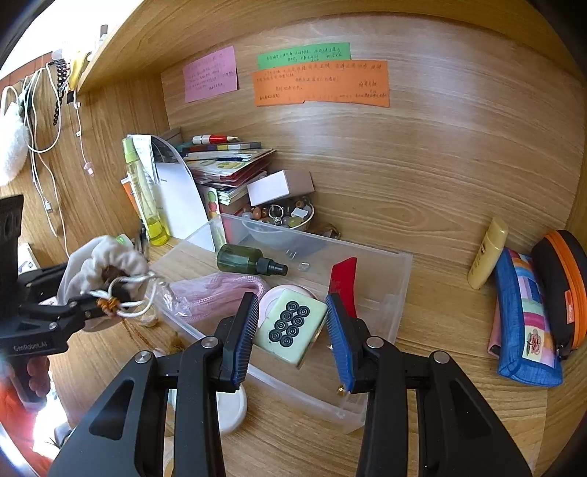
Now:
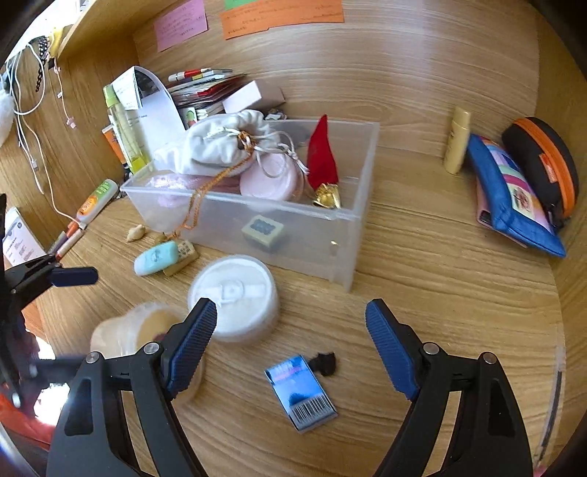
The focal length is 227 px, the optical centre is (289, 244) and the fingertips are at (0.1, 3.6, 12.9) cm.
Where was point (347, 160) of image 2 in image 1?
[371, 275]
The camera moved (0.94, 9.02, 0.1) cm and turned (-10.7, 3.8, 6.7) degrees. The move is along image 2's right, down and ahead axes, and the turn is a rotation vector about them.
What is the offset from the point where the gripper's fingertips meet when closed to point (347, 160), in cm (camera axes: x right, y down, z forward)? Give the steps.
Match in image 1: (371, 275)
Lens distortion: too large to triangulate
Estimated depth ≈ 25.2 cm
Right of the camera ≈ 6.9 cm
Down from the camera ≈ -10.0 cm
Offset = (right, down, depth) - fingertips = (6.9, -10.0, 25.2) - (0.1, 3.6, 12.9) = (6.8, -13.6, 12.3) cm
Would closing now pinch that exact spot? no
